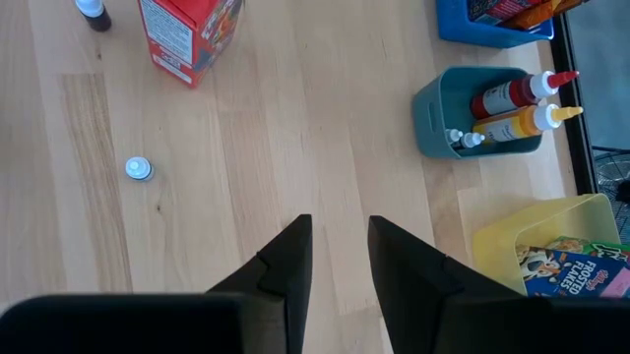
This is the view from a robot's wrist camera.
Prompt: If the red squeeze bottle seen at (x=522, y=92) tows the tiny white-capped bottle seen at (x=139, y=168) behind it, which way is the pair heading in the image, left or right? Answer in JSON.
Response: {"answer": "right"}

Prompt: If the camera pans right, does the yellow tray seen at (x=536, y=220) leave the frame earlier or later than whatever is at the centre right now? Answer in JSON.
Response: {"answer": "later"}

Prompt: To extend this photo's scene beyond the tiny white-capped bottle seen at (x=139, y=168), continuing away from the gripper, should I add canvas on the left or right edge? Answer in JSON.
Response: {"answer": "left"}

